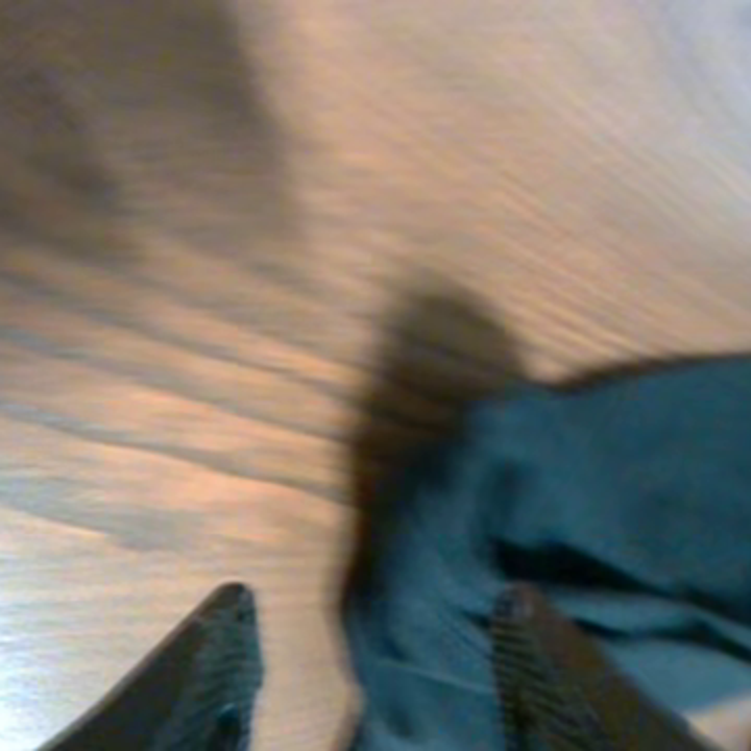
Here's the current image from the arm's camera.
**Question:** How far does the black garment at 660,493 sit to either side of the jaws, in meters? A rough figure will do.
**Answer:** right by 0.13 m

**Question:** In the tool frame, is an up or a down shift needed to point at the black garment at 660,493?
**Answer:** down

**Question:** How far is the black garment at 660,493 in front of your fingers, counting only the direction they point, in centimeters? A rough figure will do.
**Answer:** 19 cm

